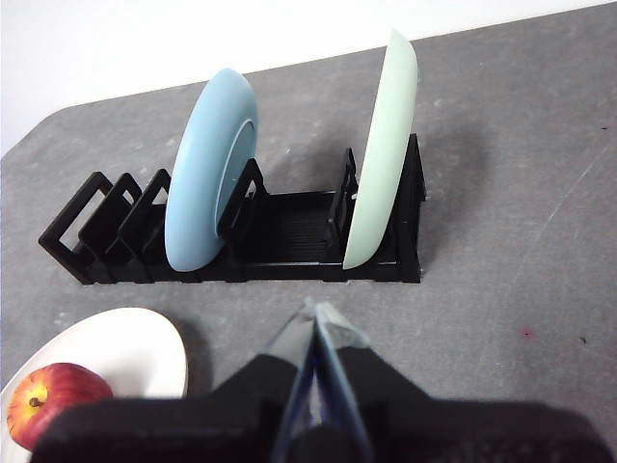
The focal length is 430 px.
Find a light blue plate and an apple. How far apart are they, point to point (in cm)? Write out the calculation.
Light blue plate: pixel (219, 139), depth ≈ 34.4 cm
Apple: pixel (59, 386), depth ≈ 34.1 cm
Difference across the image ≈ 23.0 cm
Depth difference = 34.4 - 34.1 = 0.3 cm
Total distance = √(difference across the image² + depth difference²) = √(23.0² + 0.3²) = 23.0 cm
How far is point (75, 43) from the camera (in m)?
0.844
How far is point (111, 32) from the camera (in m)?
0.810
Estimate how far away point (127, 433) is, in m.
0.052
